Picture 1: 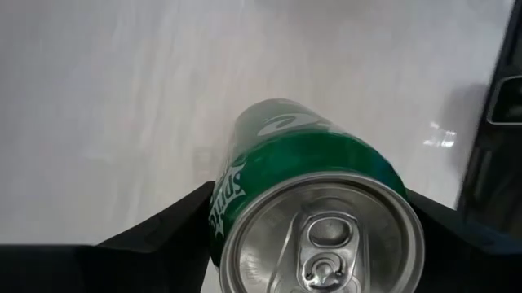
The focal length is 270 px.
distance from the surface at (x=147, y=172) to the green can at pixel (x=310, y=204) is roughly 19 centimeters
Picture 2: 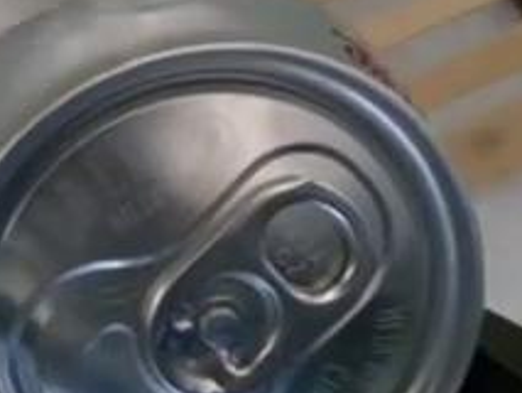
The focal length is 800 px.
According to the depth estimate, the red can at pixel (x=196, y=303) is 8 centimeters from the camera.
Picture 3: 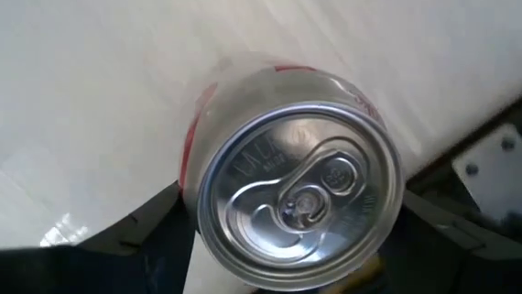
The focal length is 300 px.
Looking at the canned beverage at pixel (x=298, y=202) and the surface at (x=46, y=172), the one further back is the surface at (x=46, y=172).
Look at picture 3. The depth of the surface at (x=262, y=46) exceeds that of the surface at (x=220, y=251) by 12 centimeters.
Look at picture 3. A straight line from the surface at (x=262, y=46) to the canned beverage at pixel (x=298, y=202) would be 15 centimeters long.
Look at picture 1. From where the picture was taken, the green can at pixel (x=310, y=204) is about 7 centimeters away.
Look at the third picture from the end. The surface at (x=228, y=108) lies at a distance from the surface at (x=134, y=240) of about 18 centimeters.
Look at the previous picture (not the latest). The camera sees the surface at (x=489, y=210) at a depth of 48 centimeters.
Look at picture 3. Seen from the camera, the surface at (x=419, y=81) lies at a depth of 21 centimeters.
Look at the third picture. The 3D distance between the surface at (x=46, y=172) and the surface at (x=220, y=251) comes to 20 centimeters.
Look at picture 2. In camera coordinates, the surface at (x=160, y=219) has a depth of 8 centimeters.
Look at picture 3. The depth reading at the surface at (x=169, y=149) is 22 centimeters.
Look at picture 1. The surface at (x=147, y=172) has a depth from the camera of 23 centimeters.
